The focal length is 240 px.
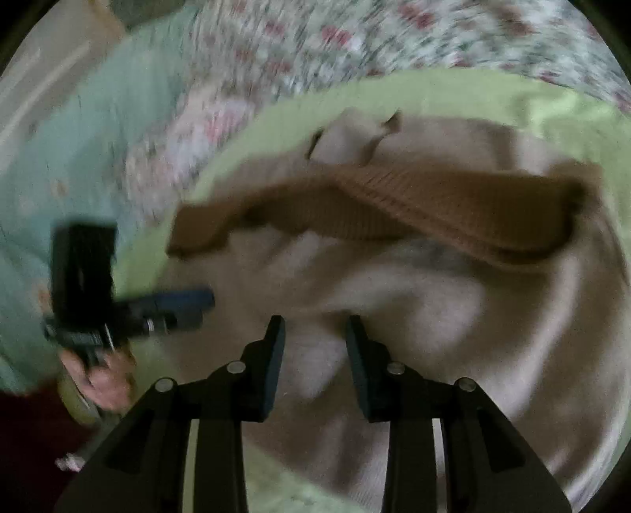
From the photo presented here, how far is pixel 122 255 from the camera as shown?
49.7 centimetres

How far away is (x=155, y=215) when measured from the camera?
20.58 inches

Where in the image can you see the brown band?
[394,205]

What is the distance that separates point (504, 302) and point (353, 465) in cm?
12.2

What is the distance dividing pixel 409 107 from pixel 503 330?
256 mm

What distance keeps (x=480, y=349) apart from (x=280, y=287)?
136 millimetres

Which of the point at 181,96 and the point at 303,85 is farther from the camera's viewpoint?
the point at 181,96

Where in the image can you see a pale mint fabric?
(99, 138)

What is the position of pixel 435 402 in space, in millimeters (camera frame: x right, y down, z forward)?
(43, 50, 67)

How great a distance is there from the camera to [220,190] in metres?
0.321

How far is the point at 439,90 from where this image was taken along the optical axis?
215mm

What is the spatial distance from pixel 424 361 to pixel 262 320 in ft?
0.366

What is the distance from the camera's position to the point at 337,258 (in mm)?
163

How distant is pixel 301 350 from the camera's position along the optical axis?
0.475ft

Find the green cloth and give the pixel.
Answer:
[513, 99]

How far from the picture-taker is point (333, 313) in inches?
5.70

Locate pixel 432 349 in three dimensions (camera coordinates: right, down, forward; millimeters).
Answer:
(62, 46, 108)

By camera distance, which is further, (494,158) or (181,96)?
(181,96)

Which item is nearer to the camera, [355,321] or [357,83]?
[355,321]

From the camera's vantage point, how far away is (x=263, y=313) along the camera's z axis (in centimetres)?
16.9
